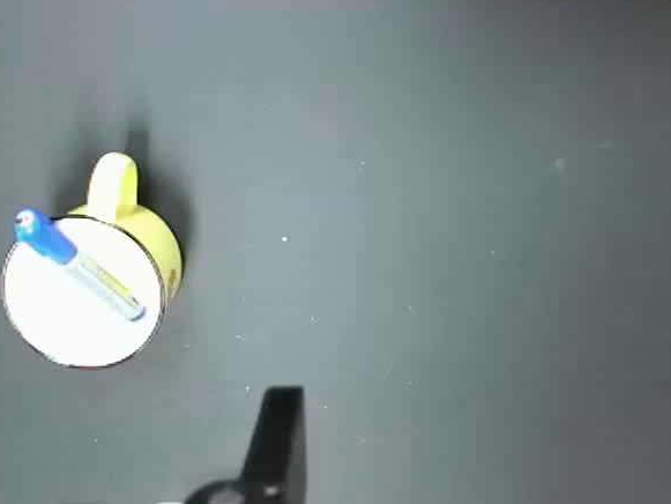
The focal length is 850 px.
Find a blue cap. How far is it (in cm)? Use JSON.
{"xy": [37, 232], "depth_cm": 47.2}
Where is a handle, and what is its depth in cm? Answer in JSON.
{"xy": [114, 175], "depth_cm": 50.9}
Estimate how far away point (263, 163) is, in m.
0.570
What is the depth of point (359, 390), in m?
0.624
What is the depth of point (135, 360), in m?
0.612
